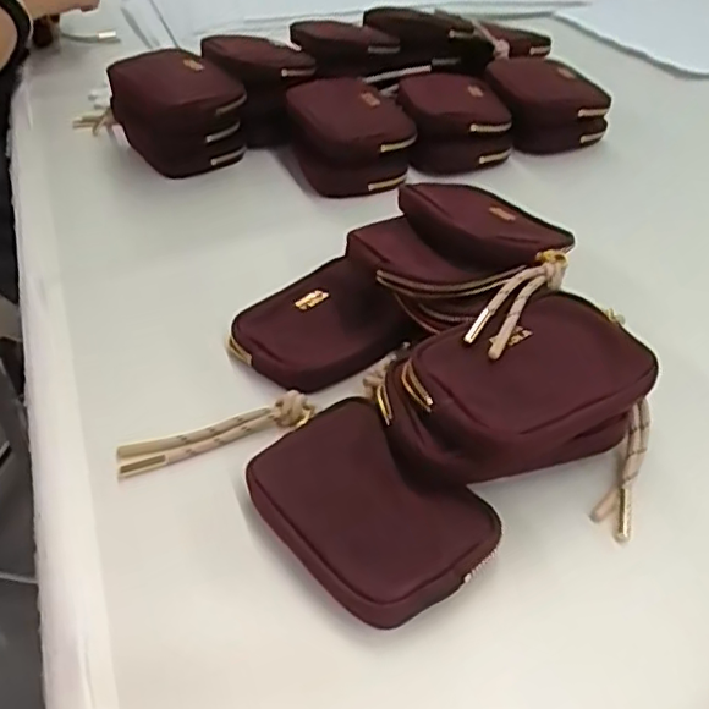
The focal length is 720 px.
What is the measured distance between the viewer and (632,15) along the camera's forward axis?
100.8 centimetres

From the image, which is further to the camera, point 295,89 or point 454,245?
point 295,89

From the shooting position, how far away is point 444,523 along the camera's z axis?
12.74 inches

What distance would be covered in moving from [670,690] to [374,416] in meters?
0.18

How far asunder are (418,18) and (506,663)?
604 millimetres

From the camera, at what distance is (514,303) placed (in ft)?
1.29

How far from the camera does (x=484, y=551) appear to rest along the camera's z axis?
1.033 ft

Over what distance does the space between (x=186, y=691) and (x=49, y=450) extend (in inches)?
6.99

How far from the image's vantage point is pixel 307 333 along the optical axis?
1.485ft

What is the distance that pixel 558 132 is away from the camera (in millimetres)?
642

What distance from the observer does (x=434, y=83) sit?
0.66 metres

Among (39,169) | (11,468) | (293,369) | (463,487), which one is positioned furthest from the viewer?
(11,468)

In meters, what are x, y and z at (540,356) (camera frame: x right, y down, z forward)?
(0.096, 0.001, 0.371)

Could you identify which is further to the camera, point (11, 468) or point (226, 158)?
point (11, 468)

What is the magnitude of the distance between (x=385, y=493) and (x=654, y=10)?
94.9cm

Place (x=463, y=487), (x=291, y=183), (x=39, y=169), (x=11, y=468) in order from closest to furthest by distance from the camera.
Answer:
1. (x=463, y=487)
2. (x=291, y=183)
3. (x=39, y=169)
4. (x=11, y=468)

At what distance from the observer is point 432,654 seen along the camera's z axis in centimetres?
29.4

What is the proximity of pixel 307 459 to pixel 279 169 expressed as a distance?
36.9 cm

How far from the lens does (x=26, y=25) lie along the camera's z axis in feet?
2.59

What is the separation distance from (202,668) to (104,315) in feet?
1.01

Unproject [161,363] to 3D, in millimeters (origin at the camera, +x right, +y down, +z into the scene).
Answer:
(-153, 7, 573)

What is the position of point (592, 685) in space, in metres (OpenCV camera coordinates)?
(0.094, 0.130, 0.284)

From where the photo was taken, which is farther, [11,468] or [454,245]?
[11,468]
